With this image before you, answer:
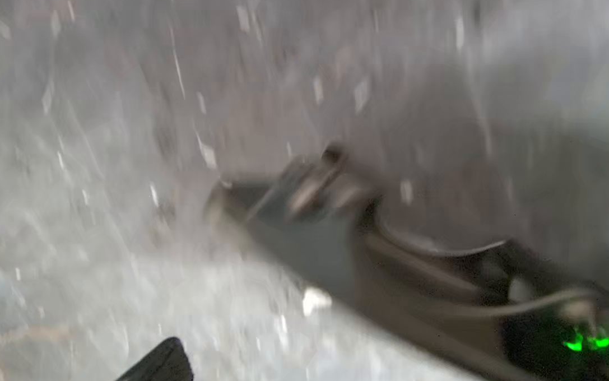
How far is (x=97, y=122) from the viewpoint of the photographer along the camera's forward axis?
0.437 feet

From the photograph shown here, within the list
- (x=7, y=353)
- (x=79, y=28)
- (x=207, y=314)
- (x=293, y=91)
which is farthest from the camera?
(x=7, y=353)

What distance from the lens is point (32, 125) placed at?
0.148 m

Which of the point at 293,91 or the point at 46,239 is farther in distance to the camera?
the point at 46,239

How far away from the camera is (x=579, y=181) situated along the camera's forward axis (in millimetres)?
73

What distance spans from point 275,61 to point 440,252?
62mm

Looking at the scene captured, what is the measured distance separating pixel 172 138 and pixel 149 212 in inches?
1.15

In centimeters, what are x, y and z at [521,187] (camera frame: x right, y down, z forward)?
(5.0, -0.1, 7.9)

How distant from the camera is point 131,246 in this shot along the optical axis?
14.8 centimetres

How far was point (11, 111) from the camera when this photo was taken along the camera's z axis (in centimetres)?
15.0

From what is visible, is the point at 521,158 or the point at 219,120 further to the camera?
the point at 219,120

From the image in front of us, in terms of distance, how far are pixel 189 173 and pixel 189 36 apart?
0.038 metres

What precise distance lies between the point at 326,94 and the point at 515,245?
0.189ft

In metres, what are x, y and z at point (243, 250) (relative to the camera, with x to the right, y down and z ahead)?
(-0.018, 0.017, 0.124)

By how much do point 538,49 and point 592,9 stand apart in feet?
0.037

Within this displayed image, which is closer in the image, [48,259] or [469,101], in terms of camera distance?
[469,101]

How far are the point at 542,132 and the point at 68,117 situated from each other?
5.64 inches

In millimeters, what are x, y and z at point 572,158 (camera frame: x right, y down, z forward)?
(58, -6, 72)

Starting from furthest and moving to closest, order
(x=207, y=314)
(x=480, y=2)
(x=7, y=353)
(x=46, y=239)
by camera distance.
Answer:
(x=7, y=353) → (x=46, y=239) → (x=207, y=314) → (x=480, y=2)

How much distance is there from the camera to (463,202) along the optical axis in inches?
3.42

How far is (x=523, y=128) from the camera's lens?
0.075 metres

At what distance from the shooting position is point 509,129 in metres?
0.076

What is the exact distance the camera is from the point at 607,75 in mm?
64
